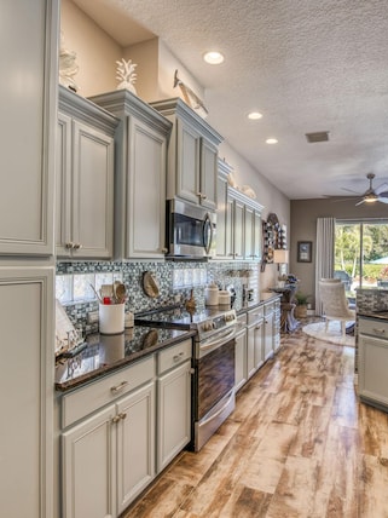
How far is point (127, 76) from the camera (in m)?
2.279
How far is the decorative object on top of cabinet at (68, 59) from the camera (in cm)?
187.8
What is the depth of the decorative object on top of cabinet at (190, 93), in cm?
273.0
